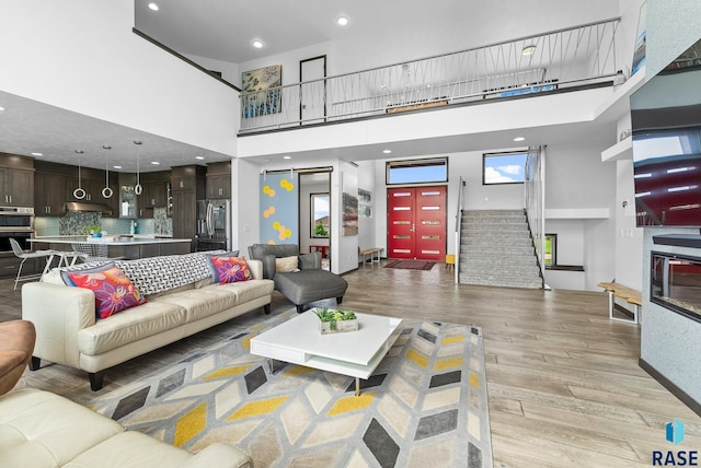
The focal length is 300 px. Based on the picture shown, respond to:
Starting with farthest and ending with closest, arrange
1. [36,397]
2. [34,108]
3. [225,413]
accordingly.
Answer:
[34,108] > [225,413] > [36,397]

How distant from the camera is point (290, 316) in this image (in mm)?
3773

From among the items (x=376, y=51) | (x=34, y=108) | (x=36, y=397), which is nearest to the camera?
(x=36, y=397)

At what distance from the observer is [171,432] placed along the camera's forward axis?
1667 millimetres

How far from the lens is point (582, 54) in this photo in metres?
6.94

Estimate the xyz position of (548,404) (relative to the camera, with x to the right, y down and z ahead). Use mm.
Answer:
(1302, 1122, 1977)

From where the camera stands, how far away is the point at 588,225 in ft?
24.1

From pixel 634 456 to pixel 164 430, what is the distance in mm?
2505

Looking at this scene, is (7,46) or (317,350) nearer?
(317,350)

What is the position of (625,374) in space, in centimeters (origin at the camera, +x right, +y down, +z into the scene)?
(218, 111, 237)

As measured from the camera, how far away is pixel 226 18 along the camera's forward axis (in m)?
5.77

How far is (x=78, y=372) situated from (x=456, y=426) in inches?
112

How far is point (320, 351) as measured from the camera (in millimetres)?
2049

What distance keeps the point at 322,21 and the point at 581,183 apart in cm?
668

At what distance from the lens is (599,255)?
6.80 metres

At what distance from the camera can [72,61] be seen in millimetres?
3738

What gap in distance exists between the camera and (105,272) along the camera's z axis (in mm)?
2580

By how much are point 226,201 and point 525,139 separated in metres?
6.07

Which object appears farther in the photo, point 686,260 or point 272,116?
point 272,116

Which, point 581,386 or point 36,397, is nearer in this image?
point 36,397

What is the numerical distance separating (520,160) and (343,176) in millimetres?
5216

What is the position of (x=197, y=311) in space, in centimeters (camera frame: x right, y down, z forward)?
(-145, 73, 286)

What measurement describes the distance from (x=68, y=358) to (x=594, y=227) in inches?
366
